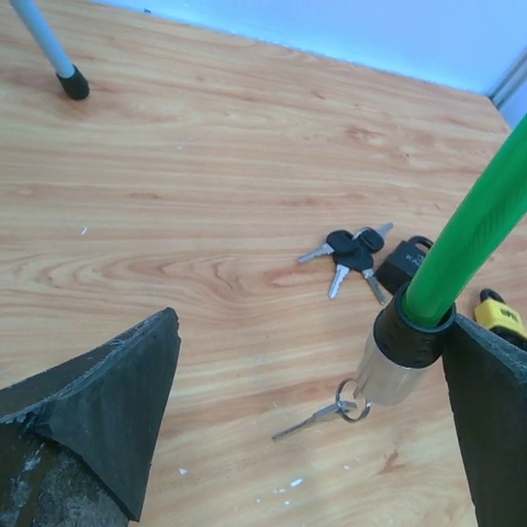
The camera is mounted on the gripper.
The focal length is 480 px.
What distance is the small key seen at column 316, row 416 from the camera at? A rough figure will do.
31 centimeters.
